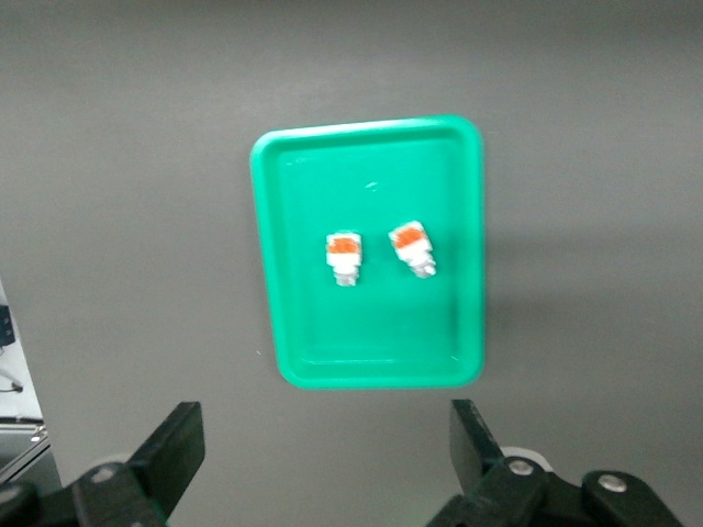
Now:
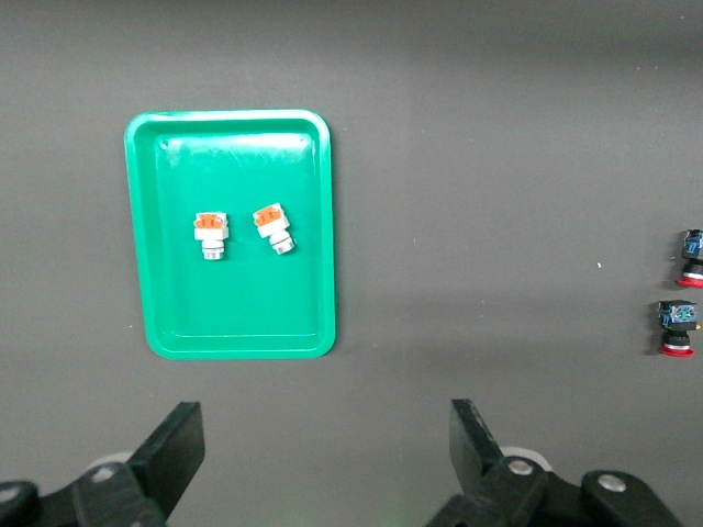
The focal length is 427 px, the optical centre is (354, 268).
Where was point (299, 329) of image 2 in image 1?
[439, 355]
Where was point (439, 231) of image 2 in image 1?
[604, 243]
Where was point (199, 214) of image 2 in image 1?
[331, 237]
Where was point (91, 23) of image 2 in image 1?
[210, 36]
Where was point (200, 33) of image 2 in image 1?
[327, 35]
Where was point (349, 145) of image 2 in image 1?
[499, 151]
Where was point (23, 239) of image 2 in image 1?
[150, 269]
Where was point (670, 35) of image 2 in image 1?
out of view
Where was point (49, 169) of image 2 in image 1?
[172, 196]
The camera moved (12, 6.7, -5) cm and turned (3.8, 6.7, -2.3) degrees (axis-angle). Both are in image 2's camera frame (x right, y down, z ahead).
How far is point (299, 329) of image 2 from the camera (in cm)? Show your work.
In image 1: (439, 355)
Lens distortion: small
Without the rotation = (439, 355) rotated by (-3.8, -6.7, 2.3) degrees = (385, 386)
Parallax in x = 385 - 299 = 86 px
Pixels from centre = 385 - 354 = 31 px
Depth = (focal length * move right - pixels from centre * move ahead) / parallax = (427 * 12 - 31 * (-5)) / 86 = (5124 - (-155)) / 86 = 5279 / 86 = 61.4 cm
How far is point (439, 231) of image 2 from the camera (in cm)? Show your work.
In image 1: (604, 243)
Lens distortion: small
Without the rotation = (604, 243) rotated by (-3.8, -6.7, 2.3) degrees = (541, 280)
Parallax in x = 541 - 439 = 102 px
Pixels from centre = 541 - 354 = 187 px
Depth = (focal length * move right - pixels from centre * move ahead) / parallax = (427 * 12 - 187 * (-5)) / 102 = (5124 - (-935)) / 102 = 6059 / 102 = 59.4 cm
